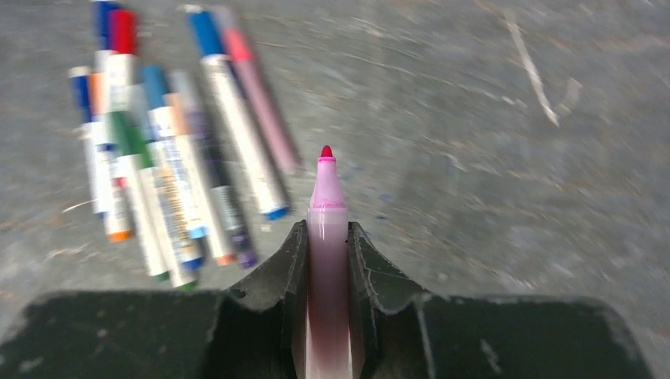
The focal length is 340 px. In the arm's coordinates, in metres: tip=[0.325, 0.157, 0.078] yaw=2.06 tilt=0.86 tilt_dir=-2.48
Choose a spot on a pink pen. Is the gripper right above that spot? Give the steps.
Pink pen: pixel (326, 193)
Where the gripper would land: (353, 212)
Gap right in the image ≈ 0.004 m
Gap up in the image ≈ 0.016 m
Image right, in the arm's axes = (cos(yaw), sin(yaw)) = (cos(2.06), sin(2.06)) = (-0.470, 0.883)
Image up, in the arm's axes = (-sin(yaw), cos(yaw)) = (-0.883, -0.470)
Move = gap right × image right + gap up × image up = 0.004 × (-0.470, 0.883) + 0.016 × (-0.883, -0.470) = (-0.016, -0.004) m
New position = tip + move = (0.325, 0.157) + (-0.016, -0.004) = (0.309, 0.153) m
Distance to move = √((-0.016)² + (-0.004)²) = 0.016 m
Lined up (within 0.02 m)? 0.016 < 0.02, so yes
